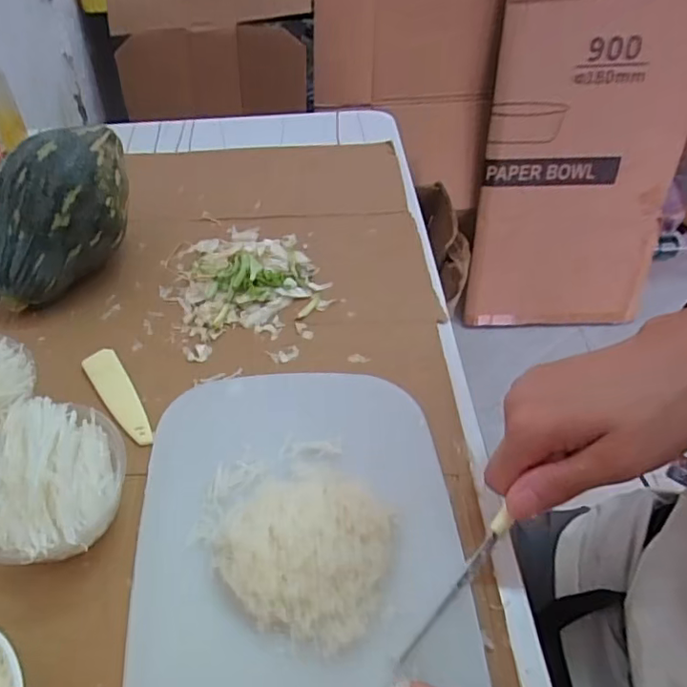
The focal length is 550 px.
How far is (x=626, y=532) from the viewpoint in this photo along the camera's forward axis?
484 mm

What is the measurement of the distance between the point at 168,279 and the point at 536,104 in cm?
100.9

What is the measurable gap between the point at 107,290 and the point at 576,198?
1.12 m

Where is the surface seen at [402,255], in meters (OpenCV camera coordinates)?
(0.055, -0.088, 0.581)

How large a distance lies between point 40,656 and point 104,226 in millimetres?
355

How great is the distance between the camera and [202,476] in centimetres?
38.6

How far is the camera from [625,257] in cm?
141.2

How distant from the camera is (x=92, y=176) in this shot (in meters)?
0.47

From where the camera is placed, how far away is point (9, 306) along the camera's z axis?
47.7 centimetres

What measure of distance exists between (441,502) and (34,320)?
395mm

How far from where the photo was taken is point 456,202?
1388 mm

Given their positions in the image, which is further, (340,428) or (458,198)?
(458,198)

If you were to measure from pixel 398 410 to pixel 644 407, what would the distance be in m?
0.17

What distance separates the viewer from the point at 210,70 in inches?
50.99

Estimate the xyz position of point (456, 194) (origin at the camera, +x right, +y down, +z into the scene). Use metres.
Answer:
(0.253, -0.348, 1.376)

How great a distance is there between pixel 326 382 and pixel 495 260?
3.355 ft

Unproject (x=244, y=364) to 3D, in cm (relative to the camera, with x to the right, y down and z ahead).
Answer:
(-8.7, 1.8, 46.5)

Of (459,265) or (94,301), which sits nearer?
(94,301)

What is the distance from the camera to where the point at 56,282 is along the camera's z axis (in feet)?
1.60

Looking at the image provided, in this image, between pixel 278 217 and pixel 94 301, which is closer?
pixel 94 301

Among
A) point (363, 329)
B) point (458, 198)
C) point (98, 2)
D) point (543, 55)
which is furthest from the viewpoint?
point (458, 198)

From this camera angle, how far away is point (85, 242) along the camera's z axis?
0.48m

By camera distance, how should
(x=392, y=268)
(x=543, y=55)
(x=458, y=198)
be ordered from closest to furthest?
(x=392, y=268) → (x=543, y=55) → (x=458, y=198)
